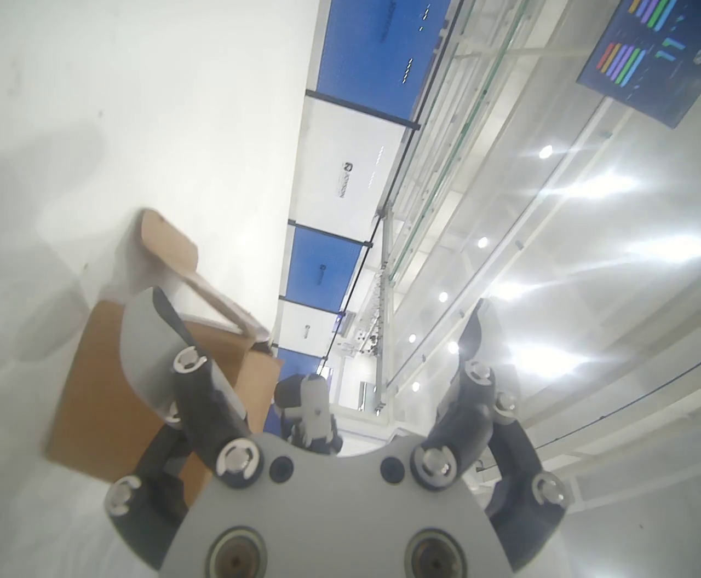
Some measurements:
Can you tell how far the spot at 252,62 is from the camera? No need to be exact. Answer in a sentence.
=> The spot at 252,62 lies at roughly 21 cm from the camera.
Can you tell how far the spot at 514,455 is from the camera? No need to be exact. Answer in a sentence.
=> The spot at 514,455 lies at roughly 7 cm from the camera.
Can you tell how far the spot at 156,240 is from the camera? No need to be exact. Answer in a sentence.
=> The spot at 156,240 lies at roughly 15 cm from the camera.
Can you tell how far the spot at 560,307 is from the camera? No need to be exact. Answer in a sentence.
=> The spot at 560,307 lies at roughly 395 cm from the camera.
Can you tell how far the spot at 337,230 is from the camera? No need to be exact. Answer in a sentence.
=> The spot at 337,230 lies at roughly 326 cm from the camera.
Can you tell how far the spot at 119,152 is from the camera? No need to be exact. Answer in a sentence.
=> The spot at 119,152 lies at roughly 12 cm from the camera.
